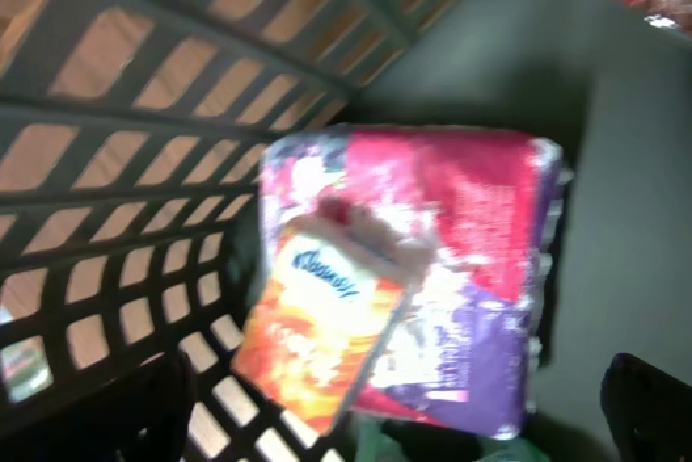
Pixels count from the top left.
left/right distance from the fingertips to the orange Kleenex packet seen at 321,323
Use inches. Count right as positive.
-1.1
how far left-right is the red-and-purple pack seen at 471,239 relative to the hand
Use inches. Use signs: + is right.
+1.2
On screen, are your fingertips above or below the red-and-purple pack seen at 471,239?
below
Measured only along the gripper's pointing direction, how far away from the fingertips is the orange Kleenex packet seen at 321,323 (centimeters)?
5.9
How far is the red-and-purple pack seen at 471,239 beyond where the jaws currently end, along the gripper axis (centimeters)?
7.8
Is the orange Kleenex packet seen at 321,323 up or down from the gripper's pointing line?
down
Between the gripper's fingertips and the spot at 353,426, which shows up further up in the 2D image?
the gripper's fingertips
